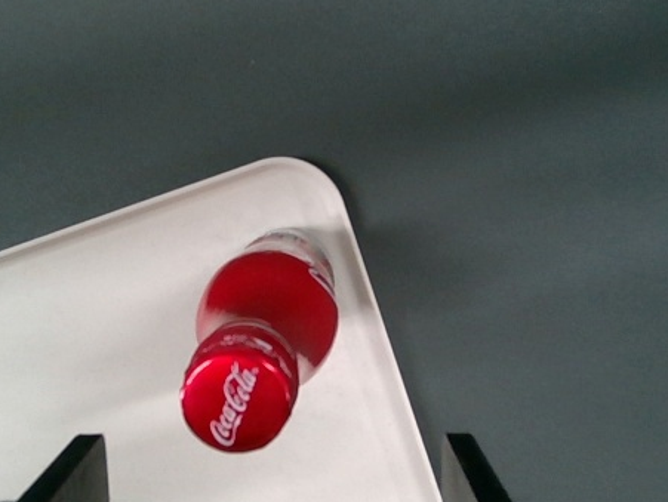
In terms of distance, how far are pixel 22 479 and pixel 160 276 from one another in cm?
14.5

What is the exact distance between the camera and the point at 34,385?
313 millimetres

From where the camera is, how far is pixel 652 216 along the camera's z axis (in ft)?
1.049

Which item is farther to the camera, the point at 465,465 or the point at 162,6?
the point at 162,6

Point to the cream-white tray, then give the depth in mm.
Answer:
(46, 339), 310 mm

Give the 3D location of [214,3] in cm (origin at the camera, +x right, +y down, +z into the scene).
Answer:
(-6.3, -13.0, 29.6)

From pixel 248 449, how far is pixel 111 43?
0.243 metres

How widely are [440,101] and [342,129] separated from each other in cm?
5.4

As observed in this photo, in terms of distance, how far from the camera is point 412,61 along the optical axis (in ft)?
0.997

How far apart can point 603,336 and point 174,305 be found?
0.788 feet

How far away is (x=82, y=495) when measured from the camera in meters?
0.122

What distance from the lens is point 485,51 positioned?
0.305 m

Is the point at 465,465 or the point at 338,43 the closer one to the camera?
the point at 465,465

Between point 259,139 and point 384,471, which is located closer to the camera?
point 259,139

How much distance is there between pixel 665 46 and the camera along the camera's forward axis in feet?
1.016

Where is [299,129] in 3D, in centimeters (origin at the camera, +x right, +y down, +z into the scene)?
(-1.9, -6.5, 30.5)

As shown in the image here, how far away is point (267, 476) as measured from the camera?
0.325 metres

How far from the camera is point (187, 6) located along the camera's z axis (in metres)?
0.295

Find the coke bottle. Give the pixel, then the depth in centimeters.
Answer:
(261, 339), 14.2 centimeters
